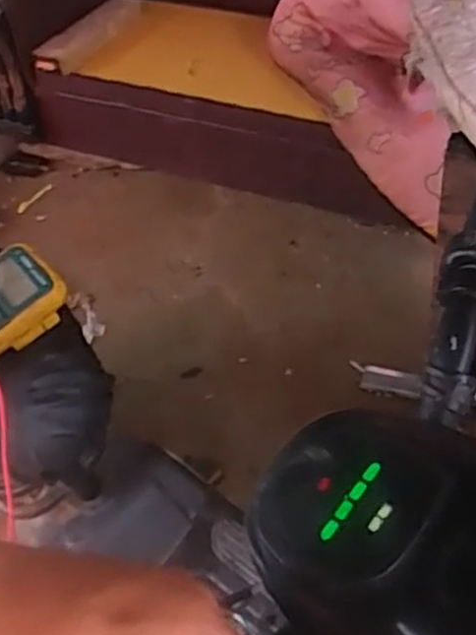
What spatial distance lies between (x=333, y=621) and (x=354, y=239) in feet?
5.145

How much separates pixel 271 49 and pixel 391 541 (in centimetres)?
158.8

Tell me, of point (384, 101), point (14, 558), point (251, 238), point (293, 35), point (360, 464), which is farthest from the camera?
point (251, 238)

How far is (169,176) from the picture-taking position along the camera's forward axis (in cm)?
198.7

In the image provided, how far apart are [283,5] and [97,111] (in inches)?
20.78

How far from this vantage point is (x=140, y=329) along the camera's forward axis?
1739 millimetres

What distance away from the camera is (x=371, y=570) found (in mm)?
315

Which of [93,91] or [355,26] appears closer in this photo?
[355,26]

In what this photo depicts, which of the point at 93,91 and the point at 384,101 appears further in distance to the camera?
the point at 93,91

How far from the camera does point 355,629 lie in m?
0.310

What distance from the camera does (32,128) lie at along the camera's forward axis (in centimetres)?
192.7

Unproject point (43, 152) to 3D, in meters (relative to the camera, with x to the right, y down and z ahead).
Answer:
(-0.558, -0.479, 2.100)

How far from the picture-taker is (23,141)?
6.871 ft

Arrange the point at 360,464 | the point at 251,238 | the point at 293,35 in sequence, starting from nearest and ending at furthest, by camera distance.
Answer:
the point at 360,464, the point at 293,35, the point at 251,238

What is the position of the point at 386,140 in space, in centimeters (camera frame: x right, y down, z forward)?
(29.8, -35.7, 142.3)

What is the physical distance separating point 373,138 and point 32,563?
1.298 meters

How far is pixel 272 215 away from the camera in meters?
1.932

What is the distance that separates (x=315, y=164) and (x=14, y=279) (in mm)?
996

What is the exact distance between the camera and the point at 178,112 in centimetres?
168.9

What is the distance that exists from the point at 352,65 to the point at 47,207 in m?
0.959

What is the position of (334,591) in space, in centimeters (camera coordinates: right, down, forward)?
(4.2, 11.7, 31.9)

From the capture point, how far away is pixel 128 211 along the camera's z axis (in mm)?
1995

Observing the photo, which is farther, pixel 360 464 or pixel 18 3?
pixel 18 3
